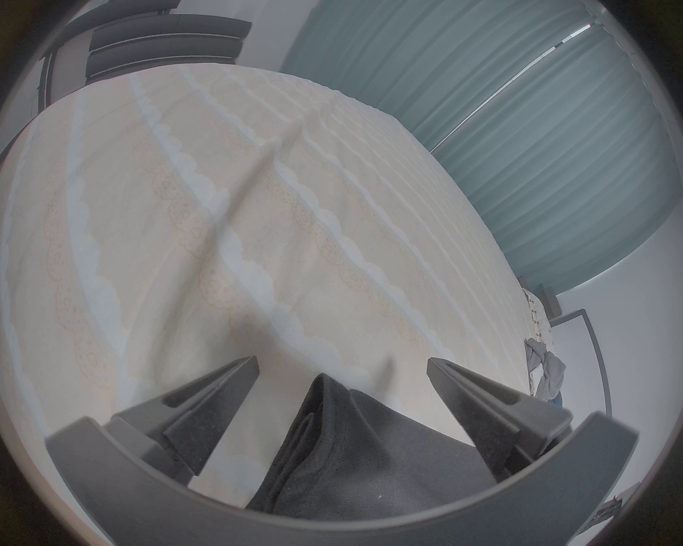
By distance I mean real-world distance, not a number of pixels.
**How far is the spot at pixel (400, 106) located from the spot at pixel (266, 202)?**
151.2 centimetres

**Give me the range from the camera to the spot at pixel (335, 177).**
17.8 centimetres

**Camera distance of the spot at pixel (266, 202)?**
11.7 centimetres

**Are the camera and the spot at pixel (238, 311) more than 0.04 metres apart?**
yes

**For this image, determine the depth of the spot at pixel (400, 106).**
99.5 centimetres

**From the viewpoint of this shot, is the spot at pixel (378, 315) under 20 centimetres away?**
yes

